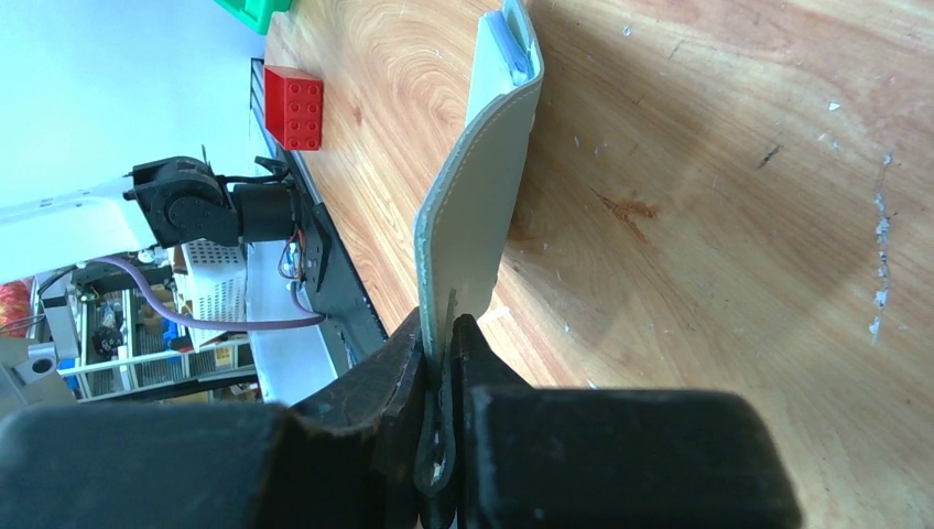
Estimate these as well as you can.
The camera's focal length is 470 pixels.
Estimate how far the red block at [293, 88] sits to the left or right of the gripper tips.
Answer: 0.144 meters left
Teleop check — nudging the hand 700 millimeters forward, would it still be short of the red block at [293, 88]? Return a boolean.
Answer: false
